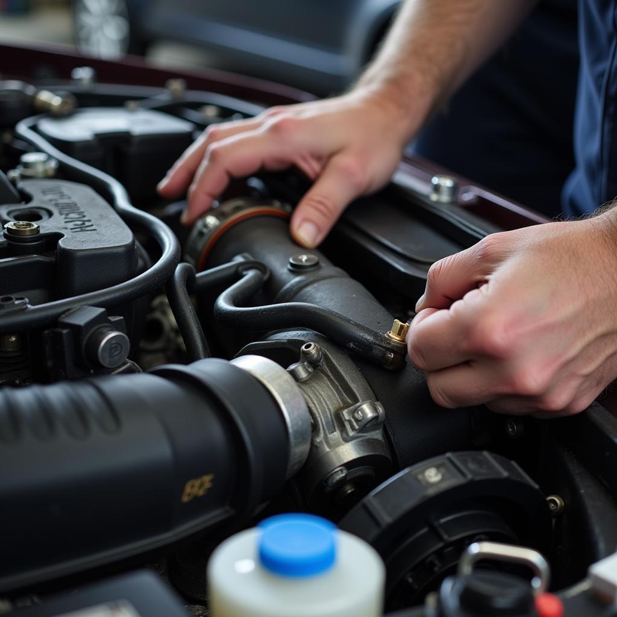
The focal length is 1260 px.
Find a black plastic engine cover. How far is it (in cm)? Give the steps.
Location: (122, 143)
Endpoints: (36, 127), (181, 153)
Span in the image = √((181 - 36)² + (153 - 127)²) = 147 px
Actual span ≈ 12.4 cm
Depth = focal length × actual span / span in the image = 1260 × 12.4 / 147 = 106.3 cm
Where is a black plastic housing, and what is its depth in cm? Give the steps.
Location: (361, 307)
Endpoints: (243, 221), (455, 447)
Span in the image = √((455 - 243)² + (447 - 221)²) = 310 px
Actual span ≈ 19.6 cm
Depth = focal length × actual span / span in the image = 1260 × 19.6 / 310 = 79.7 cm
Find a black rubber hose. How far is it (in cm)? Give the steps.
Location: (303, 319)
Endpoints: (220, 296), (403, 353)
Span in the image = √((403 - 220)² + (353 - 296)²) = 192 px
Actual span ≈ 11.6 cm
Depth = focal length × actual span / span in the image = 1260 × 11.6 / 192 = 76.1 cm
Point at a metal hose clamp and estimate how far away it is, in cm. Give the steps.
Location: (285, 405)
Endpoints: (259, 355), (305, 460)
Span in the image = √((305 - 259)² + (460 - 355)²) = 115 px
Actual span ≈ 6.3 cm
Depth = focal length × actual span / span in the image = 1260 × 6.3 / 115 = 69.0 cm
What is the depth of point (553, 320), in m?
0.69
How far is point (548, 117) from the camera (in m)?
1.40
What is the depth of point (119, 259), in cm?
76.9
